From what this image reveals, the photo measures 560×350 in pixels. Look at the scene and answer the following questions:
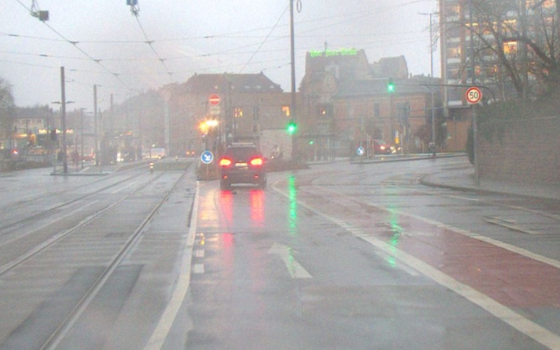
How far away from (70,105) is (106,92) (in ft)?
3.65

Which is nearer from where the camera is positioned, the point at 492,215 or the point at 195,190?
the point at 492,215

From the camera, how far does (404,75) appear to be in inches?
1619

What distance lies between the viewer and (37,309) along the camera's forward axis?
10.6 metres

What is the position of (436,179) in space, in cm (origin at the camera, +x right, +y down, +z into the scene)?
(608, 15, 4113)

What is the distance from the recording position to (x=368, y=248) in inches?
622

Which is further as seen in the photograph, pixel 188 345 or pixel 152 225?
pixel 152 225

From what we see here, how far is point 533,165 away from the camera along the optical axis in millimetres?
41351

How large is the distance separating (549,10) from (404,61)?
5.77 metres

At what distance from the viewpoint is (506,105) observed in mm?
50262

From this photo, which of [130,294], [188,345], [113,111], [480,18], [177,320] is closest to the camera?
[188,345]

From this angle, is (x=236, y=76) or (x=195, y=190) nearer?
(x=195, y=190)

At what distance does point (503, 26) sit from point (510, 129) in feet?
16.7

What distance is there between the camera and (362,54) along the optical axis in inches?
1622

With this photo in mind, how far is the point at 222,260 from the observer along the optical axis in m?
59.6

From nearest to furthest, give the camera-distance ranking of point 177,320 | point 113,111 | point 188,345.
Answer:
point 188,345
point 177,320
point 113,111

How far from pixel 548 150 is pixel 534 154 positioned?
1.30 metres

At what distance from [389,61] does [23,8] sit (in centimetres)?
1537

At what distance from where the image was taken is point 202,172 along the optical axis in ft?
181

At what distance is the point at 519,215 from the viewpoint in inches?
1594

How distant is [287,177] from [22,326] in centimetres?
4604

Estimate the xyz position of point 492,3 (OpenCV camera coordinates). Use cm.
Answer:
(811, -624, 4035)

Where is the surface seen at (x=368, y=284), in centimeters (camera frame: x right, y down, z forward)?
(98, 116, 1189)
